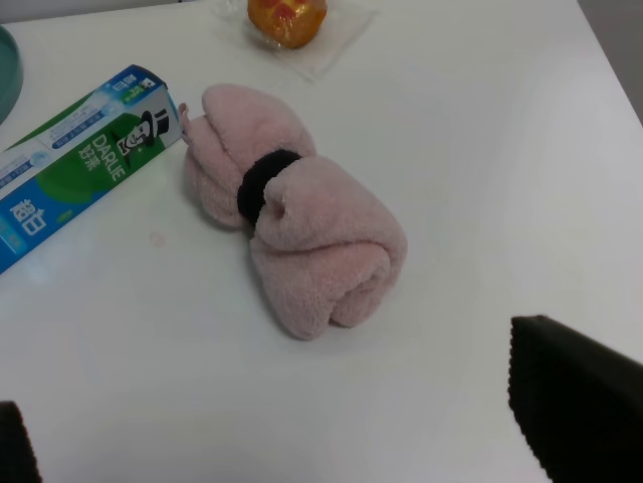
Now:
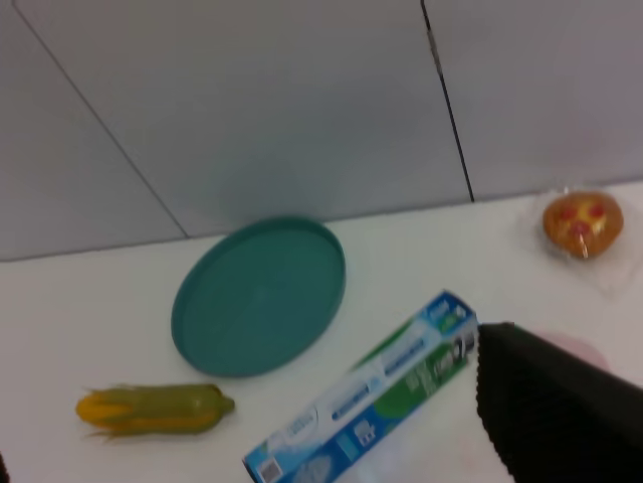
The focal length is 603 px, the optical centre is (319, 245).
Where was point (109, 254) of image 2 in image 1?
out of view
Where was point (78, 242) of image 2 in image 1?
out of view
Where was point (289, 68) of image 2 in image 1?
out of view
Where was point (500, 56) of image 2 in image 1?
out of view
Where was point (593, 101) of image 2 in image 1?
out of view
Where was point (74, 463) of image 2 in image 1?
out of view
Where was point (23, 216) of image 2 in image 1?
out of view
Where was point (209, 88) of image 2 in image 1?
out of view
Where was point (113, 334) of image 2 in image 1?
out of view
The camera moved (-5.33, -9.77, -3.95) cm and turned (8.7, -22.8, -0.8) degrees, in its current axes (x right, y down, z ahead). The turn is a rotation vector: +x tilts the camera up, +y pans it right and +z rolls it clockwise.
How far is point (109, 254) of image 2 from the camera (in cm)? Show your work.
In image 1: out of view, so can't triangulate
Depth ≈ 85.6 cm
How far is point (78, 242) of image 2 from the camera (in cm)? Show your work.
In image 1: out of view, so can't triangulate
Depth ≈ 85.4 cm
